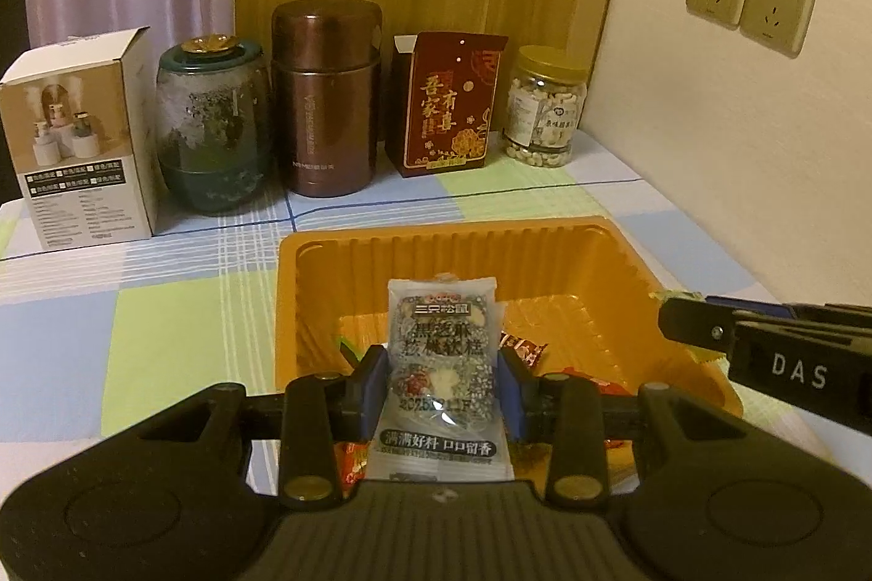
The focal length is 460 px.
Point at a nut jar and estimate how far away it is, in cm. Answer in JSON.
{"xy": [546, 95], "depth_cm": 52.3}
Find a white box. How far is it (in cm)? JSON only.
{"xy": [77, 103], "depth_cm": 27.5}
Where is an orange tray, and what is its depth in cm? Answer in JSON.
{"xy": [574, 286], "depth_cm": 38.9}
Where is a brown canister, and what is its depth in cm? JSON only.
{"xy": [324, 42], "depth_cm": 38.2}
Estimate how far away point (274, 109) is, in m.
0.428
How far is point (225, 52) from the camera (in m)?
0.357
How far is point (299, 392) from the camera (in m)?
0.093
